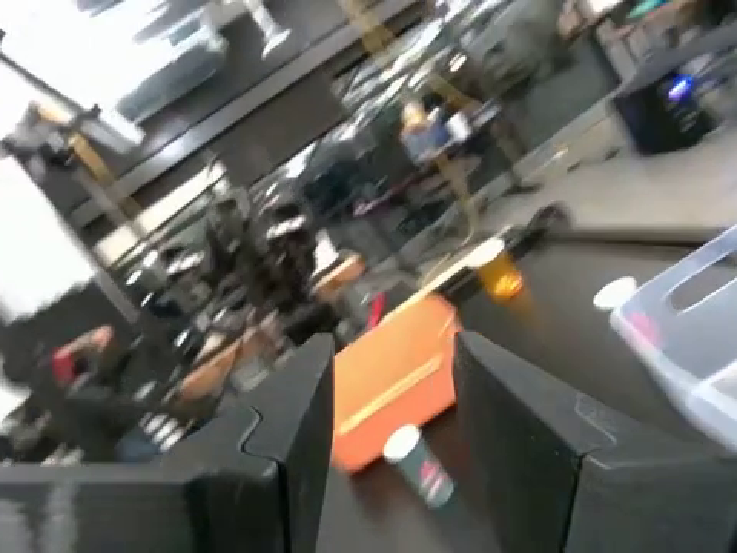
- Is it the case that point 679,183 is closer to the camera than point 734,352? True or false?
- False.
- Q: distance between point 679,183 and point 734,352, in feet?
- 9 ft.
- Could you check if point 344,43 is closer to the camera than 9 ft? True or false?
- False.
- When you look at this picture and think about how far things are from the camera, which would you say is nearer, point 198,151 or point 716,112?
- Point 716,112.
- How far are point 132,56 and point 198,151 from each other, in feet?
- 4 ft.
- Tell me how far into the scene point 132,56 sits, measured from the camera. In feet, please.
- 12 ft.
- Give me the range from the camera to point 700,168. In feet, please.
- 9 ft.
